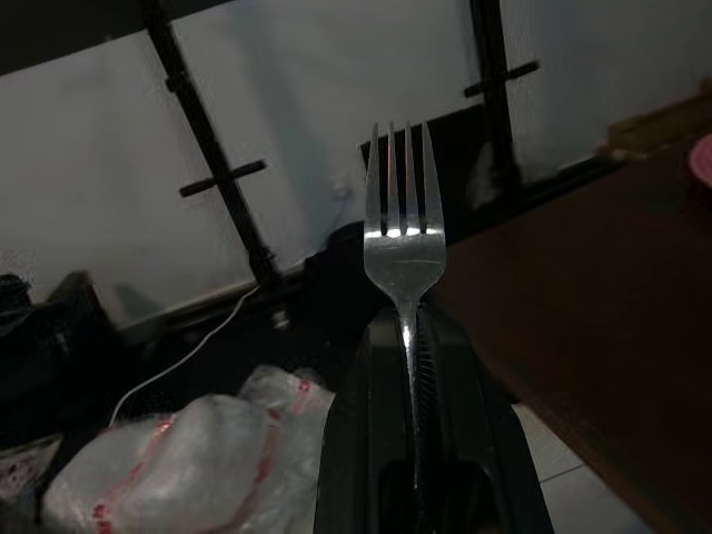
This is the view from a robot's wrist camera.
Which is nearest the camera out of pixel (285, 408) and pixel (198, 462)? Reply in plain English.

Pretty sure it's pixel (198, 462).

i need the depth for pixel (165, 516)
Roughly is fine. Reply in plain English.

It's 775 millimetres away.

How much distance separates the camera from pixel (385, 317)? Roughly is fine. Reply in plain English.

Somewhere near 97 millimetres.

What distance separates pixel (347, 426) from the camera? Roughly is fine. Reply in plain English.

74 millimetres or so.

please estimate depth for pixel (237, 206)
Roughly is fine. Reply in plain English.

Roughly 1302 millimetres.

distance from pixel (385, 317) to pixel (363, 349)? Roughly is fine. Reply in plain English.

~11 millimetres

